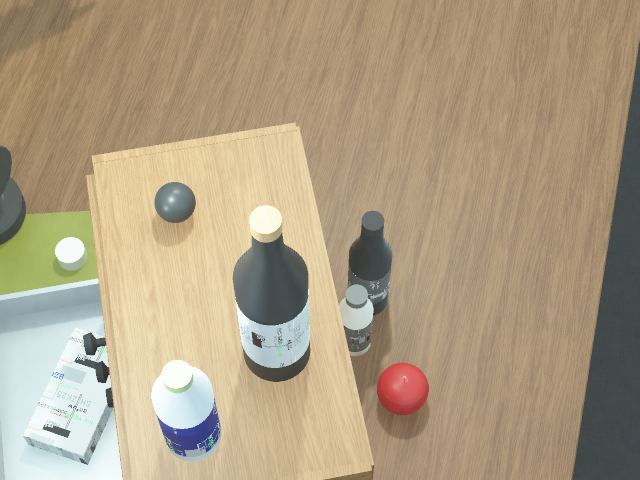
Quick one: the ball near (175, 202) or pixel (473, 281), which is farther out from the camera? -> pixel (473, 281)
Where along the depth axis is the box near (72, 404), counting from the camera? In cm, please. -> 170
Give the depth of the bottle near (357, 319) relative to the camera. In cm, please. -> 169
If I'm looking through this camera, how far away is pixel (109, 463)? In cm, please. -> 170
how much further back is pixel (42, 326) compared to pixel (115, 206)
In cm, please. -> 30
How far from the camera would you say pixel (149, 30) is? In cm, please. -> 208
